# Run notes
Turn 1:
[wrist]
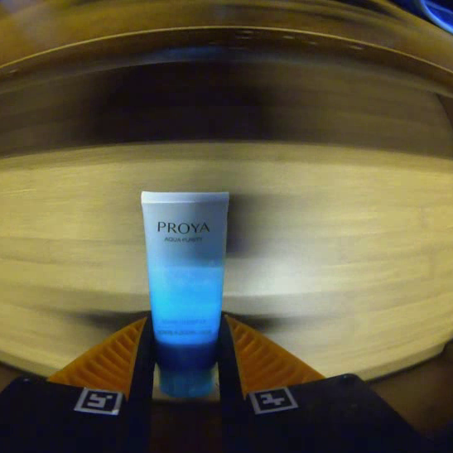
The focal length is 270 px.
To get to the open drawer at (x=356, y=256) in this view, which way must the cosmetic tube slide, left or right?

right

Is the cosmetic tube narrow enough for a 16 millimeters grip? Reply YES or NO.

NO

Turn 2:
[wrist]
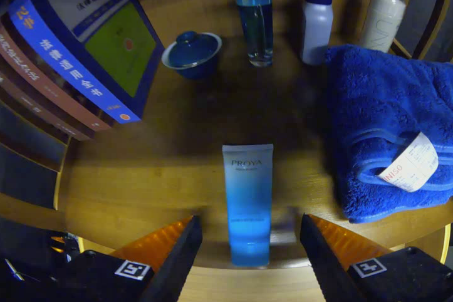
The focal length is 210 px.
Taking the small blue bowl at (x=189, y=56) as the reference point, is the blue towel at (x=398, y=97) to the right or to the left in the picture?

right

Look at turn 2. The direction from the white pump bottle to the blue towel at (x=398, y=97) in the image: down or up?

down

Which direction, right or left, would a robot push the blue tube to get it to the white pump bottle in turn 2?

right

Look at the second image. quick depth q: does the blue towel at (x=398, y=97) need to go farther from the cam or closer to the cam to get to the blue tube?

farther

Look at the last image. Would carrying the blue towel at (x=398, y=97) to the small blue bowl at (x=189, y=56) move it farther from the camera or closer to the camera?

farther

